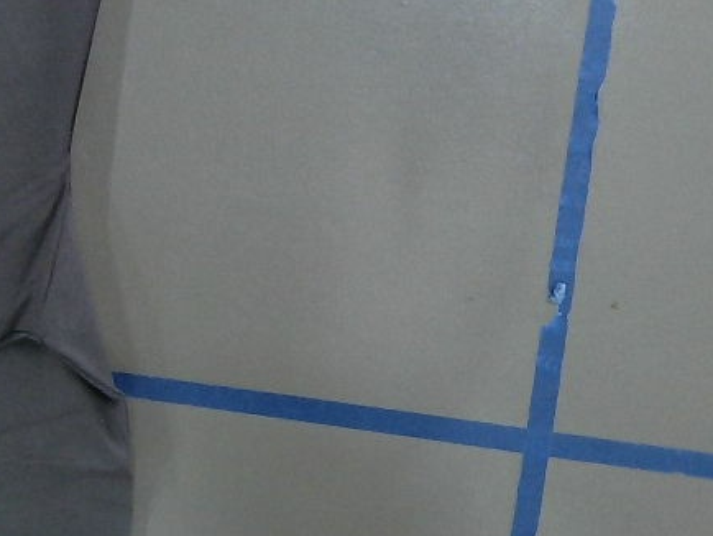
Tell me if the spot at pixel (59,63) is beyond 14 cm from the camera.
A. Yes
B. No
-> A
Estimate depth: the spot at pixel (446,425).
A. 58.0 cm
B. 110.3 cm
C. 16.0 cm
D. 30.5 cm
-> D
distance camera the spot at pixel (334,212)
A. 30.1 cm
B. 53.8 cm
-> A
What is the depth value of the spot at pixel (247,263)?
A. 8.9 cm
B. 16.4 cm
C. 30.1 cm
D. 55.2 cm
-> C
